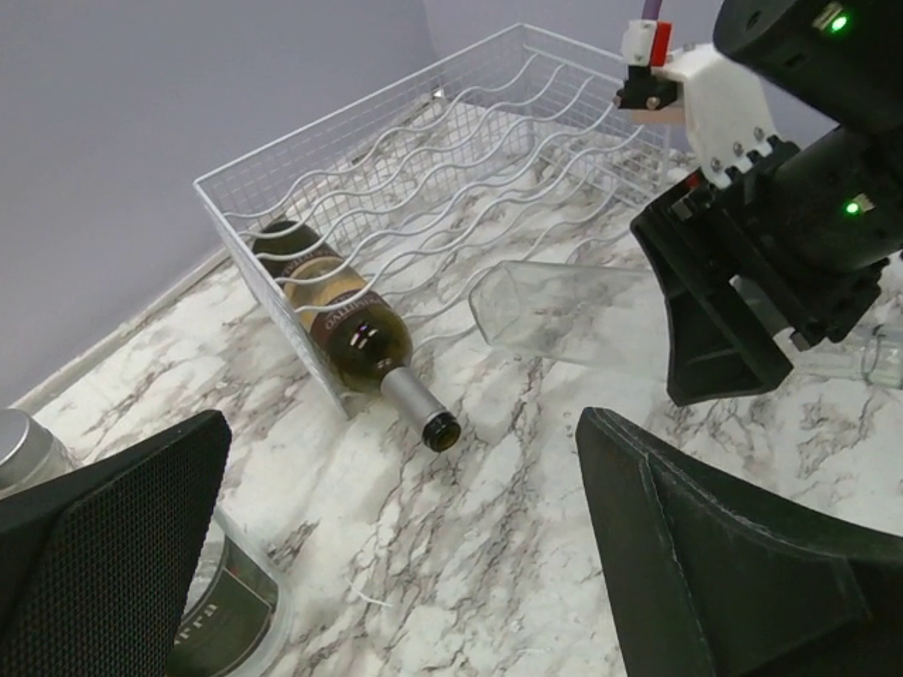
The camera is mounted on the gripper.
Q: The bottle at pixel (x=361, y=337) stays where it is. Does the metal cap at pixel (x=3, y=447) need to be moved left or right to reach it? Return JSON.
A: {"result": "right"}
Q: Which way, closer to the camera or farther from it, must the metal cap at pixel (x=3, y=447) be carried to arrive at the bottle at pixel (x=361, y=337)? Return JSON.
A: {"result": "farther"}
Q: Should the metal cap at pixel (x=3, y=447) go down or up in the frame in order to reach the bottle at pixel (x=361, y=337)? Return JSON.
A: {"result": "up"}
